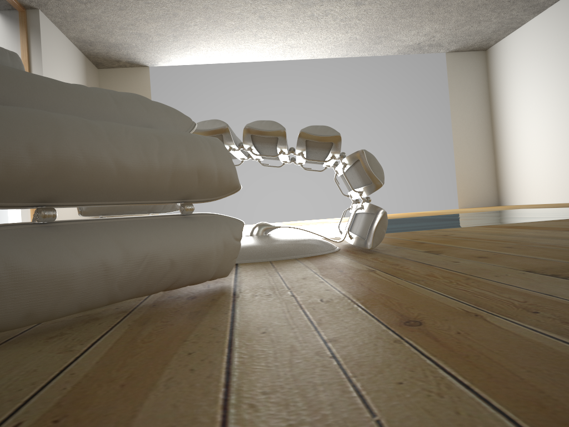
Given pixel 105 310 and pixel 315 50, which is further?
pixel 315 50

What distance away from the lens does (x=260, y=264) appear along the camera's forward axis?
53.0 inches

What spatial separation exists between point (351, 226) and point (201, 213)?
82 cm

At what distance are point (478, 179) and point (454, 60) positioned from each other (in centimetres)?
189

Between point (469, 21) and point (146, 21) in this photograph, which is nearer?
point (146, 21)

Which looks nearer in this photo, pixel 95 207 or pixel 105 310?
pixel 105 310

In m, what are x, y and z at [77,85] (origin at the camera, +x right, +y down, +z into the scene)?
(-0.36, -0.19, 0.85)

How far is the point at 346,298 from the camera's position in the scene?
736 millimetres

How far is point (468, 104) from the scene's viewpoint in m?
7.70

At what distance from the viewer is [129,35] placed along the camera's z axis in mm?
6060

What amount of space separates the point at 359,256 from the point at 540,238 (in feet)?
1.90

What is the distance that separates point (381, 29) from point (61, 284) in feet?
21.3

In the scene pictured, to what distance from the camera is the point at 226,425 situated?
1.05 feet

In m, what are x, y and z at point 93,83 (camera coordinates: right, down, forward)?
(-2.69, -1.62, 6.93)

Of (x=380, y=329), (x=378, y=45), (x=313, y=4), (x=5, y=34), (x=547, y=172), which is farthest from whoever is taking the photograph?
(x=378, y=45)

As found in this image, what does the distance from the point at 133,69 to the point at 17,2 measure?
7.86 ft

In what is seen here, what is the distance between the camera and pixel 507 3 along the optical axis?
19.4 feet

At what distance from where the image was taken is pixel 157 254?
775 mm

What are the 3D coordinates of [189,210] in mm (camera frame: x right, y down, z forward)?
(-173, 22, 899)

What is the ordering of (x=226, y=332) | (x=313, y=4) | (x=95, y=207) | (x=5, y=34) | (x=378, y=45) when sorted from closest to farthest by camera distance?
(x=226, y=332), (x=95, y=207), (x=5, y=34), (x=313, y=4), (x=378, y=45)

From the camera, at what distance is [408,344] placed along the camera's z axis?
47 cm

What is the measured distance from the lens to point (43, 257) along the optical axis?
61 cm

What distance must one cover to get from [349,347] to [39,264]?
390mm
